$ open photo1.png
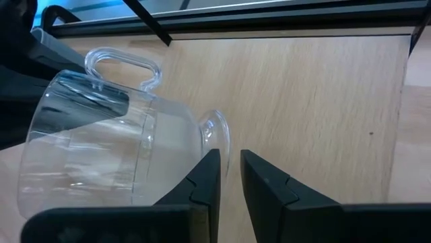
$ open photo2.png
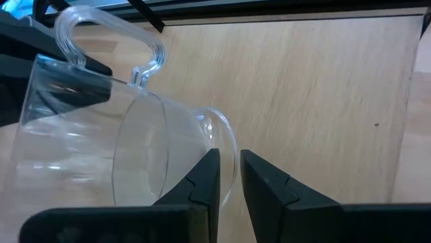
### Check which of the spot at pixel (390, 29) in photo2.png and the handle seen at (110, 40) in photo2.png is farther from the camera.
The handle seen at (110, 40) in photo2.png.

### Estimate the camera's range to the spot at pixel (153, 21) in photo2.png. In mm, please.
Around 211 mm.

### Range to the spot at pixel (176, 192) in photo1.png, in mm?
Around 64 mm.

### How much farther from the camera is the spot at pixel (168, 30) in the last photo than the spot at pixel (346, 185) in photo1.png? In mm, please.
94 mm.

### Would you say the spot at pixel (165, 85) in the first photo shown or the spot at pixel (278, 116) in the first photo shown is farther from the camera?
The spot at pixel (165, 85) in the first photo shown.

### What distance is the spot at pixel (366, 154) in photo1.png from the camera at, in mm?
Around 123 mm.

